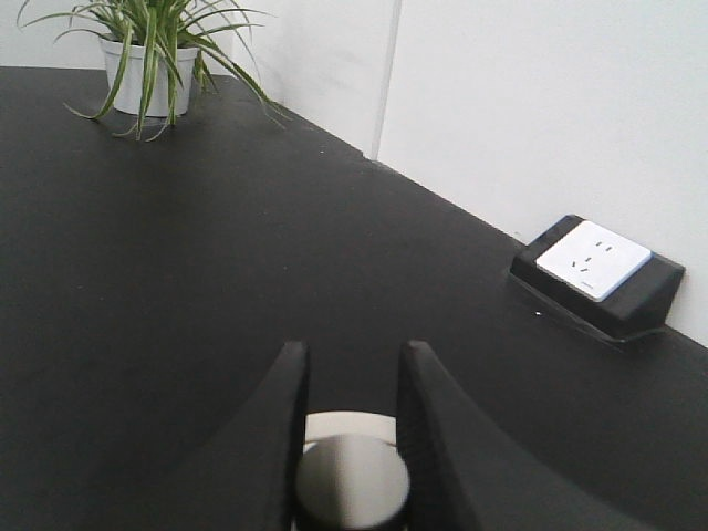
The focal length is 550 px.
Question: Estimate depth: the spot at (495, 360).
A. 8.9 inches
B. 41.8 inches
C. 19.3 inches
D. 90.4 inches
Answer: C. 19.3 inches

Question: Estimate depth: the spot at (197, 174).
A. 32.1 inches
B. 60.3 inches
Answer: A. 32.1 inches

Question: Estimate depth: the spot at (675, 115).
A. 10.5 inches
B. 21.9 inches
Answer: B. 21.9 inches

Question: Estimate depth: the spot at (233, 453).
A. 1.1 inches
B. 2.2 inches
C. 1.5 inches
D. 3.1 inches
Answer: D. 3.1 inches

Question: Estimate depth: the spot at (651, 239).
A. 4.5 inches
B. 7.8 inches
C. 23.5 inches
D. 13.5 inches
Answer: C. 23.5 inches

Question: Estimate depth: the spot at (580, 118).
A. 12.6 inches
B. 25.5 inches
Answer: B. 25.5 inches

